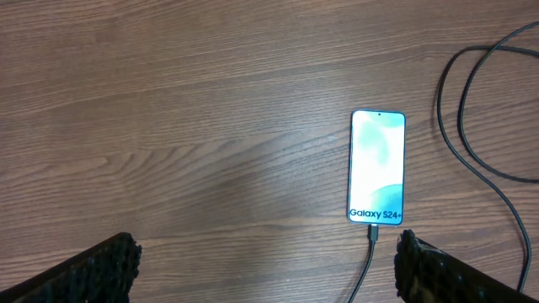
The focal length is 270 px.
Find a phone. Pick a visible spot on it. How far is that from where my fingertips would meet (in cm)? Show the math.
Where the fingertips would meet: at (267, 248), depth: about 9.5 cm
Phone: at (379, 126), depth: about 38.6 cm
Ahead = object depth - fingertip depth = 38.6 - 9.5 = 29.1 cm
Right of the fingertips: about 15.5 cm
Down from the fingertips: about -7.0 cm
Total distance = sqrt(ahead^2 + right^2 + down^2) = sqrt(29.1^2 + 15.5^2 + (-7.0)^2) = 33.7 cm
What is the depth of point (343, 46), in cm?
40.6
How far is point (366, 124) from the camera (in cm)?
38.7
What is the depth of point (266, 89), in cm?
40.1
